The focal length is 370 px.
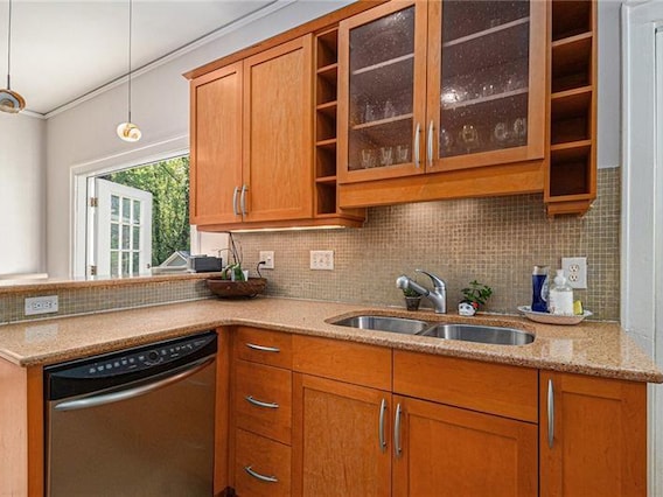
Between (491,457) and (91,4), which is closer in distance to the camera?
(491,457)

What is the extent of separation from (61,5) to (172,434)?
8.98ft

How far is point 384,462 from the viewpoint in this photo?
1.26 m

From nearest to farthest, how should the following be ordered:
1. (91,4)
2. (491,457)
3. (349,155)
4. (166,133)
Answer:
1. (491,457)
2. (349,155)
3. (91,4)
4. (166,133)

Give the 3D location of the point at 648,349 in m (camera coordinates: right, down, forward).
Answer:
(1.18, 0.38, 1.36)

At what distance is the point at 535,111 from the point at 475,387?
3.24ft

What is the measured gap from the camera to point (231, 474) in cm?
166

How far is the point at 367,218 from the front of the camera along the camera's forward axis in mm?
2031

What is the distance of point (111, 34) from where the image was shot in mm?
2736

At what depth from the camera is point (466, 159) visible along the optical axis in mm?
1459

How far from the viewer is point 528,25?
137 cm

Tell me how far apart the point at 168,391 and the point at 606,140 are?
6.46 ft

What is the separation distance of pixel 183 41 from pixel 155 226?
1.93 meters

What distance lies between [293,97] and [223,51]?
3.62ft

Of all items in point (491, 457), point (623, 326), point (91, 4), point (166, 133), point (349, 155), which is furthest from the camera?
point (166, 133)

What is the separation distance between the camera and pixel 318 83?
1914 mm

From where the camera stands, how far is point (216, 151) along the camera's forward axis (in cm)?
226

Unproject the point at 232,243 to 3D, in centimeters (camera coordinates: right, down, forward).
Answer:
(-69, -4, 260)

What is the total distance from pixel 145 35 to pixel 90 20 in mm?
336

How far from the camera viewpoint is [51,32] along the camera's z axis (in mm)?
2700

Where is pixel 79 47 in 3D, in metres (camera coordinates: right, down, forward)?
(-1.95, -1.56, 2.90)

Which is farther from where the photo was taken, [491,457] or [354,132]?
[354,132]

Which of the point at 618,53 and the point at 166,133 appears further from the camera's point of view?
the point at 166,133
